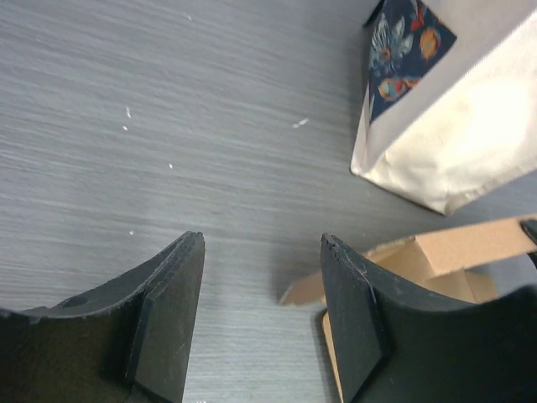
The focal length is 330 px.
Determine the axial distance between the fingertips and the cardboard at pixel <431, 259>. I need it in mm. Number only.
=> 25
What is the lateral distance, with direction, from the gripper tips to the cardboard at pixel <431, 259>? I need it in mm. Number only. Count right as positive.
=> 109
